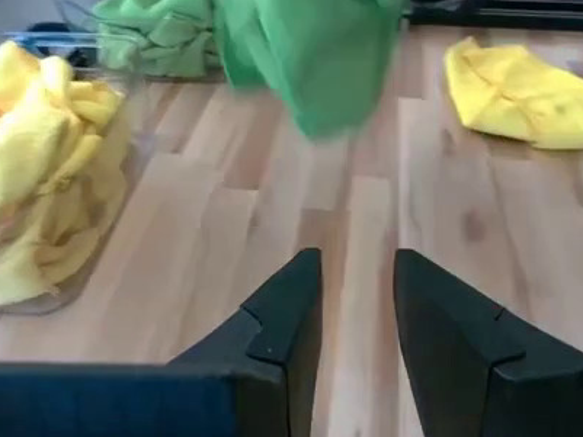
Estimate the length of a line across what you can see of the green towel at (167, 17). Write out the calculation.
Actual size ≈ 14.0 cm
Endpoints: (99, 19), (213, 17)
Size in pixels = √((213 − 99)² + (19 − 17)²) = 114 px
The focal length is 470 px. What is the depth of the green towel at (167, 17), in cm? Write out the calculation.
Depth = focal length × actual size ÷ size in pixels = 470 × 14.0 ÷ 114 = 57.7 cm
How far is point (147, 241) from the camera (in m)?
0.408
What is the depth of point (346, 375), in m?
0.319
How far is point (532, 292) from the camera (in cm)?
36.5
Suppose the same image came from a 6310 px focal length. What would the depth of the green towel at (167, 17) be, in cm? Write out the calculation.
Depth = focal length × actual size ÷ size in pixels = 6310 × 14.0 ÷ 114 = 774.9 cm
